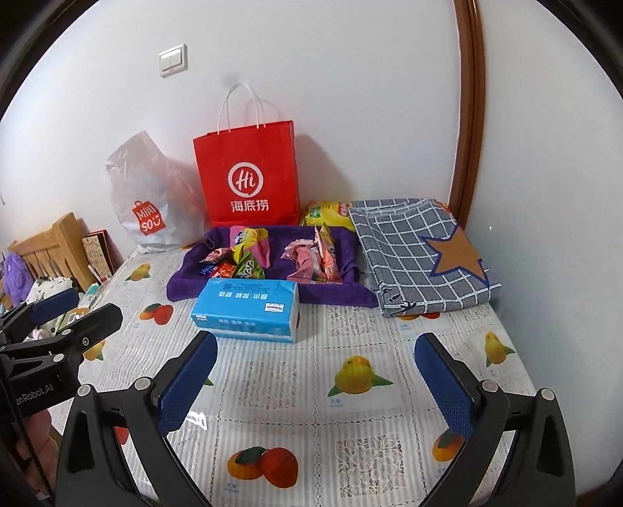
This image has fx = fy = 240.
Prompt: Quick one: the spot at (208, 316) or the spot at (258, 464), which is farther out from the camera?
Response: the spot at (208, 316)

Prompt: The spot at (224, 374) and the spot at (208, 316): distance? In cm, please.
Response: about 8.6 centimeters

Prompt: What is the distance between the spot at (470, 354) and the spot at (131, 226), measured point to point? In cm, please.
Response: about 80.8 centimeters

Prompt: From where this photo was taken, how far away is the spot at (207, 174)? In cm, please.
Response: about 48.9 centimeters

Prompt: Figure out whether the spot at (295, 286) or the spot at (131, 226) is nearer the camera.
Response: the spot at (295, 286)

